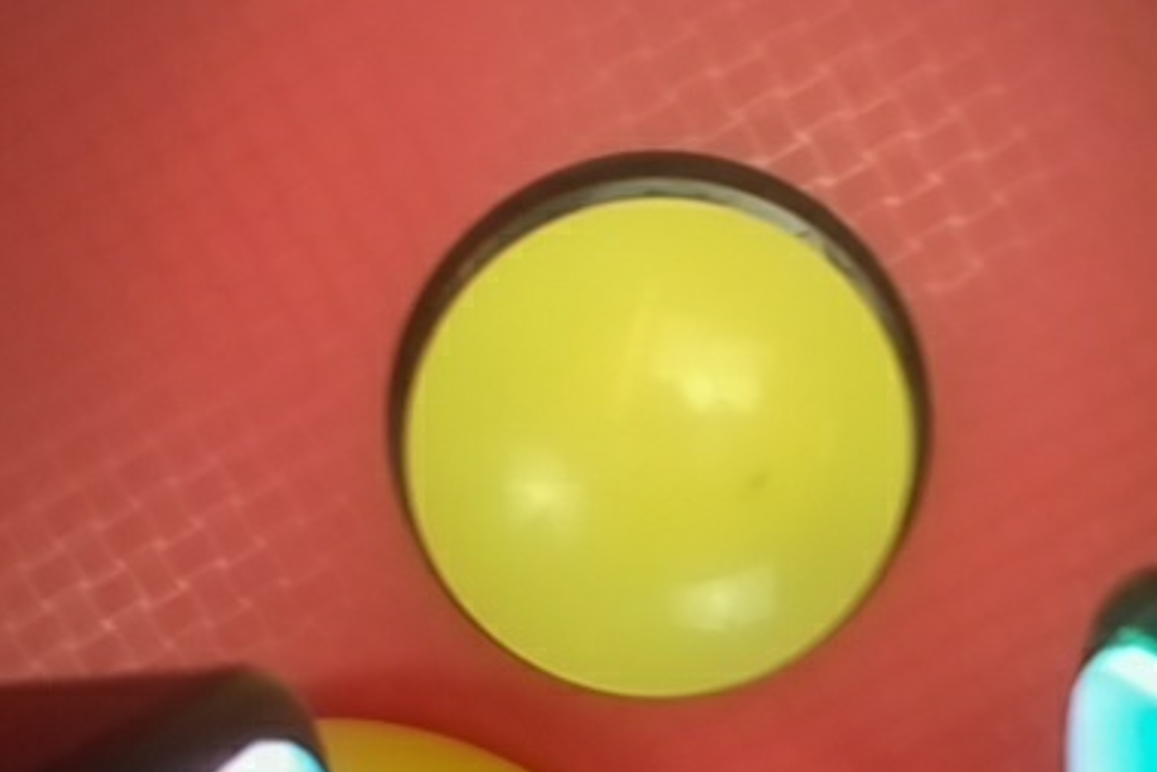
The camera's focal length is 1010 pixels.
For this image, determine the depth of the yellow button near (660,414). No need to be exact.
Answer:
Looks like 13 centimetres.
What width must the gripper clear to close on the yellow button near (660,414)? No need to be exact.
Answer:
Maybe 7 centimetres.
